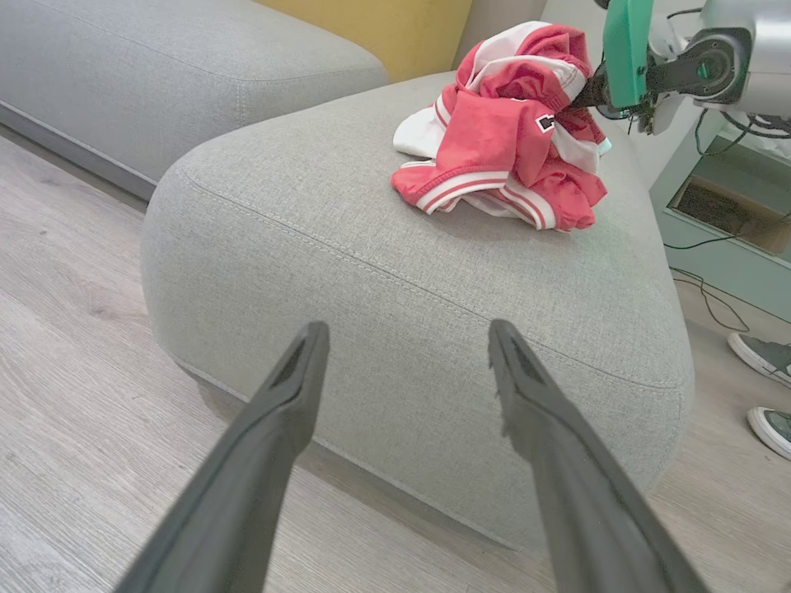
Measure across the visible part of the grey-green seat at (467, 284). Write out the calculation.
Physical size: about 50.1 cm
Endpoints: (210, 141), (687, 407)
Apparent size = sqrt((687 - 210)^2 + (407 - 141)^2) = 546 px
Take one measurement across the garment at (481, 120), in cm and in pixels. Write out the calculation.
Physical size: about 18.1 cm
Endpoints: (413, 114), (600, 131)
Apparent size = sqrt((600 - 413)^2 + (131 - 114)^2) = 188 px
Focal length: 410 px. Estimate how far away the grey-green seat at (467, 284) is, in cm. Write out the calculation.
Depth = focal length * physical size / apparent size = 410 * 50.1 / 546 = 37.6 cm
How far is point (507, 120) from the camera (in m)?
0.313
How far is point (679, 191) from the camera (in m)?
1.263
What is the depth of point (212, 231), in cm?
35.8
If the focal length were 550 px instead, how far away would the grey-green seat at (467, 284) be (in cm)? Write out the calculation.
Depth = focal length * physical size / apparent size = 550 * 50.1 / 546 = 50.5 cm
